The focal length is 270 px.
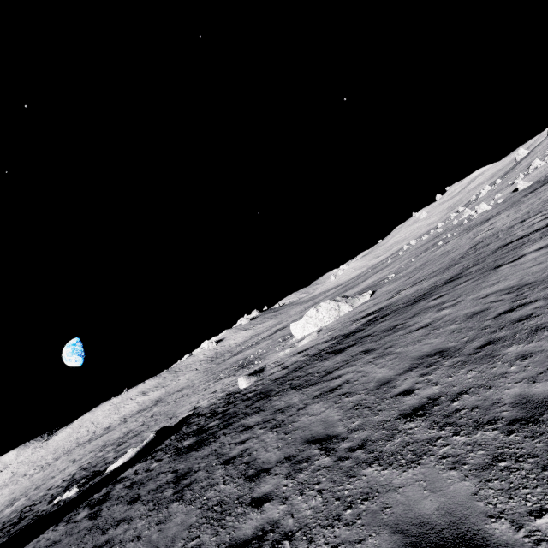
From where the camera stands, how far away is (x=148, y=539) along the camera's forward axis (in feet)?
21.2

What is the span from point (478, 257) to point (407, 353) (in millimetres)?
12253

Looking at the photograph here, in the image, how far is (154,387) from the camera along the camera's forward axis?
72.3 meters

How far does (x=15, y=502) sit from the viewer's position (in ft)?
118

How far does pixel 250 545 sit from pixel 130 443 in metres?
27.8

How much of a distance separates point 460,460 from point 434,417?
4.35ft

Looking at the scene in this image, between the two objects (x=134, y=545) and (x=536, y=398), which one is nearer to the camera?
(x=536, y=398)

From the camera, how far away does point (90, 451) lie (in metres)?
40.0

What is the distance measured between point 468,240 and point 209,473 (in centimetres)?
2886

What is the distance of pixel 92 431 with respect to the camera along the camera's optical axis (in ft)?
197

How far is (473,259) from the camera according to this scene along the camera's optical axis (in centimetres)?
1769

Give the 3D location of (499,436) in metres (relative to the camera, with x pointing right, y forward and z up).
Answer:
(3.32, 4.03, -2.38)

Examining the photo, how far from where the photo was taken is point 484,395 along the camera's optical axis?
200 inches

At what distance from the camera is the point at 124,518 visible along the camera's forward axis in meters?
8.33

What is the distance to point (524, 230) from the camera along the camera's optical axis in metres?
16.5

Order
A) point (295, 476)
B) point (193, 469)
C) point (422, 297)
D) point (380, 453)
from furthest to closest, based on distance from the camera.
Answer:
1. point (422, 297)
2. point (193, 469)
3. point (295, 476)
4. point (380, 453)

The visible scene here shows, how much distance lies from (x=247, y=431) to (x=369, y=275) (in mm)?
54573

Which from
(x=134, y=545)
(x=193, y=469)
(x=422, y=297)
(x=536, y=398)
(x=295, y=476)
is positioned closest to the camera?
(x=536, y=398)

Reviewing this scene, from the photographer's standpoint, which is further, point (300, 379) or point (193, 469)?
point (300, 379)

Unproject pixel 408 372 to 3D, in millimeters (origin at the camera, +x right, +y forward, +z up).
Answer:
(3794, 7758, -2800)

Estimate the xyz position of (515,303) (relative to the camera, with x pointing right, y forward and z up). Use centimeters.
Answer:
(722, 818, -88)

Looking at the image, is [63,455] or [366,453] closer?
[366,453]

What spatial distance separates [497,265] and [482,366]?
10.2 meters
